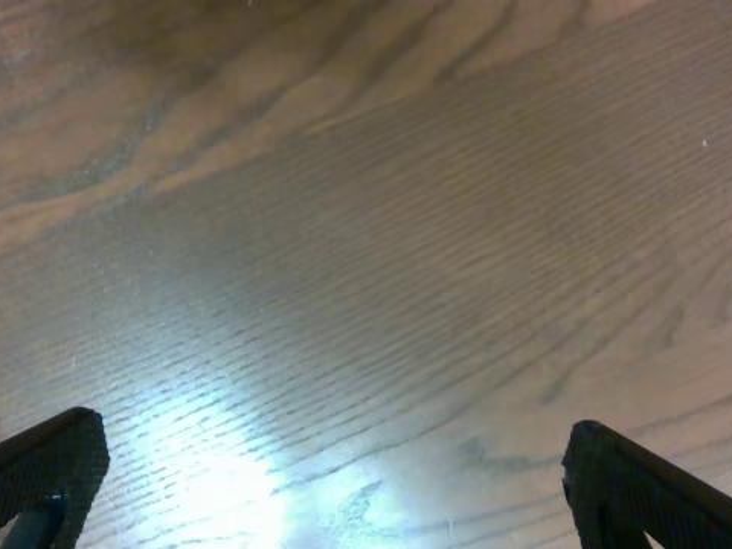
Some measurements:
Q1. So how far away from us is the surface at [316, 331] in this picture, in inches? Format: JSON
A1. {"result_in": 9.6}

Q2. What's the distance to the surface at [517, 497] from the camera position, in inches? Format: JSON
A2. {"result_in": 11.3}

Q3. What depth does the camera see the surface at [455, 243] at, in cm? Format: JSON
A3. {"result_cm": 25.0}

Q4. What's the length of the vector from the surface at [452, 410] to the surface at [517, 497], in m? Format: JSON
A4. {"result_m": 0.071}

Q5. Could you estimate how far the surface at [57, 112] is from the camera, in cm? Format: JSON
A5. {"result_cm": 20.0}

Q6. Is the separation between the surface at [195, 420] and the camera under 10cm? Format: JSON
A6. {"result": false}

